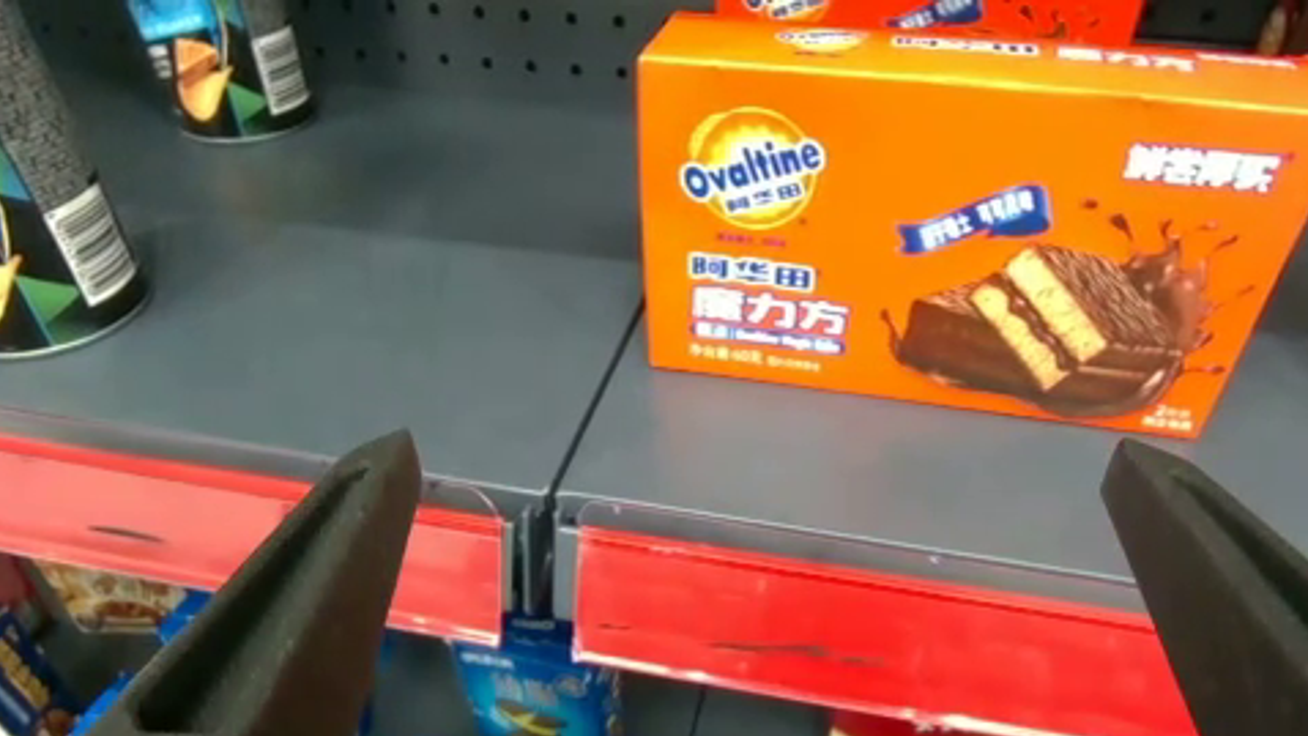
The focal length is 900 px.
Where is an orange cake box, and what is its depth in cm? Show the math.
Position in the image: (972, 222)
Edges: (642, 205), (1289, 250)
Size in the image = sqrt((1289 - 642)^2 + (250 - 205)^2) = 649 px
Real size ≈ 17.2 cm
Depth = focal length * real size / size in the image = 900 * 17.2 / 649 = 23.9 cm
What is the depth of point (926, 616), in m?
0.237
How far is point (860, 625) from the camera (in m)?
0.241
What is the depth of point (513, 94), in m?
0.483
